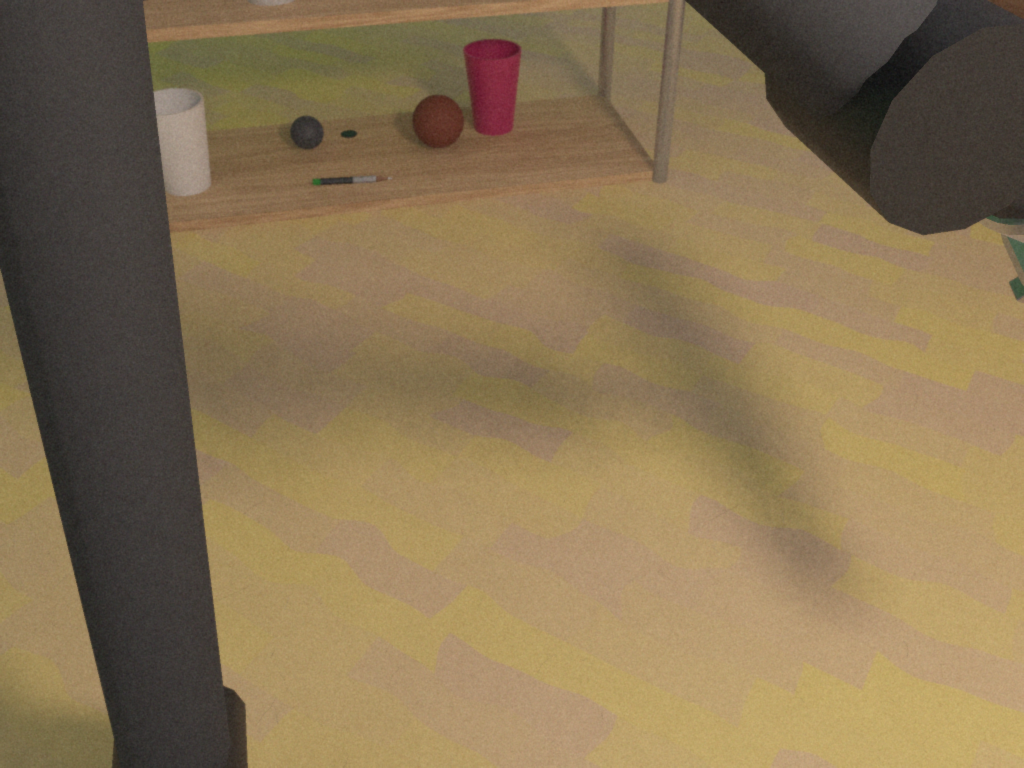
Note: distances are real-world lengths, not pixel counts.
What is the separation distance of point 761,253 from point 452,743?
0.678m

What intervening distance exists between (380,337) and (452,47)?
79.6 centimetres

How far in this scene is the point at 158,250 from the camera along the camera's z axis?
0.298 metres

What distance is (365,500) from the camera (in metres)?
0.804

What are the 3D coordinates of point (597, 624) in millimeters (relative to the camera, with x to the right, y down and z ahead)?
(61, 173, 707)

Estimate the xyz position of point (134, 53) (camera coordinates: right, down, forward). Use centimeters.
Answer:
(-10.1, -8.8, 26.2)

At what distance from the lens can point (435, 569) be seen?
0.747 meters

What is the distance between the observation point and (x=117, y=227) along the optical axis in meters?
0.280

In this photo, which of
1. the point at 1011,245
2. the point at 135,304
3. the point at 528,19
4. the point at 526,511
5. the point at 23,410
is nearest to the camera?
the point at 135,304

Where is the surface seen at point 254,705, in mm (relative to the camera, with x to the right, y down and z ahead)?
(-172, 215, 657)

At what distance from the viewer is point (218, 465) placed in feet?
2.745

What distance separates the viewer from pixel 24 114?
0.252 meters

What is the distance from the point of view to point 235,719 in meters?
0.495

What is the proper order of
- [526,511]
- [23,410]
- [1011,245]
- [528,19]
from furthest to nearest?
[528,19]
[23,410]
[526,511]
[1011,245]

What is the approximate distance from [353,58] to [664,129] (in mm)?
613

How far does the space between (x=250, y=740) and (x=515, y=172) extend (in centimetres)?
78.9

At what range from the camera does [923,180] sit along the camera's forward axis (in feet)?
0.947

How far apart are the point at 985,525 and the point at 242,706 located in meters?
0.584

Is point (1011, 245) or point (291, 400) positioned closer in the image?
point (1011, 245)

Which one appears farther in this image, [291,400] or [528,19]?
[528,19]

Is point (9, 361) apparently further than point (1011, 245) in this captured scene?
Yes

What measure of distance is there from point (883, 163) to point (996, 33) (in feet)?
0.140

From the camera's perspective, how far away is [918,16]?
0.274m
